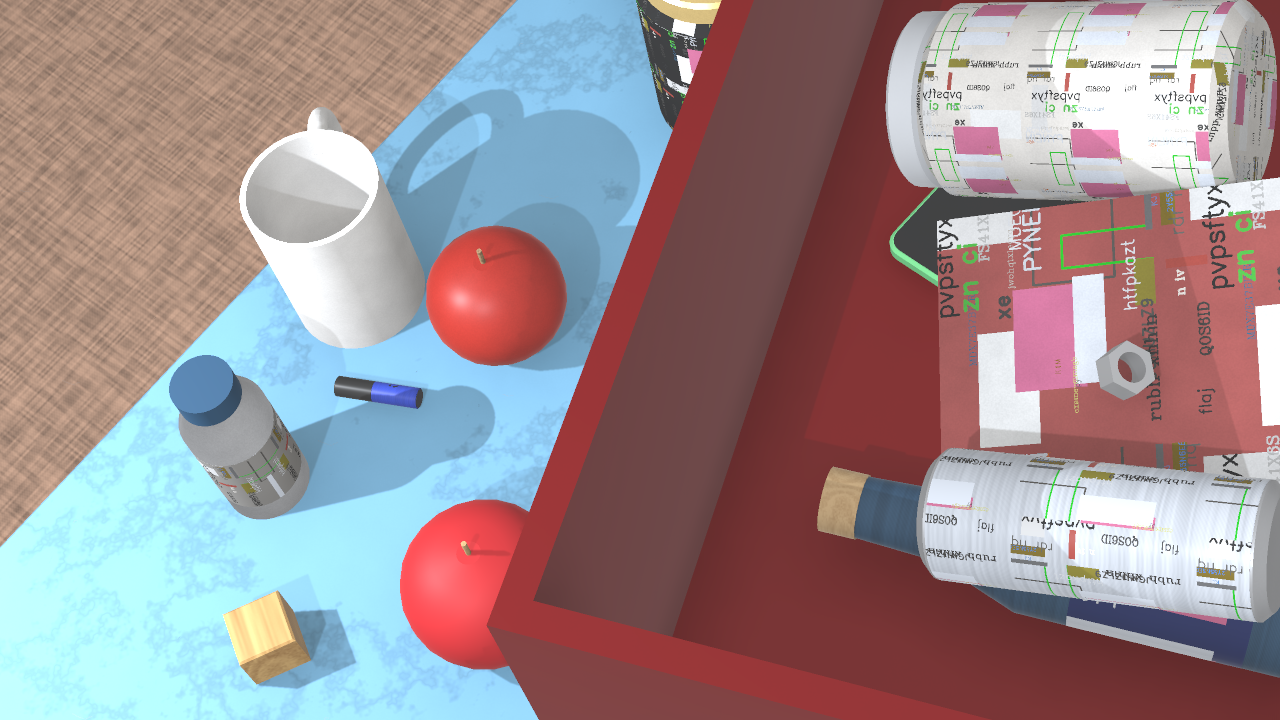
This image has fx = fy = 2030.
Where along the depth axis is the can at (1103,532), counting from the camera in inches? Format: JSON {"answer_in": 29.7}
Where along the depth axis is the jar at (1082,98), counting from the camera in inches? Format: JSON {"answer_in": 32.9}
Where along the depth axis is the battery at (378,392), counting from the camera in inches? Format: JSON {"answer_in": 39.7}
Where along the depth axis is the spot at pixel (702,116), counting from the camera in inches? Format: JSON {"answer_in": 31.7}
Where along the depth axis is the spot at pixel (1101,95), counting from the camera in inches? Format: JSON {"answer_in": 32.7}
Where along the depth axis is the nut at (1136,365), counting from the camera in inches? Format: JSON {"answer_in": 32.0}
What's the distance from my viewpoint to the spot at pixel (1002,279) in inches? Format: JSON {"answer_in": 33.6}
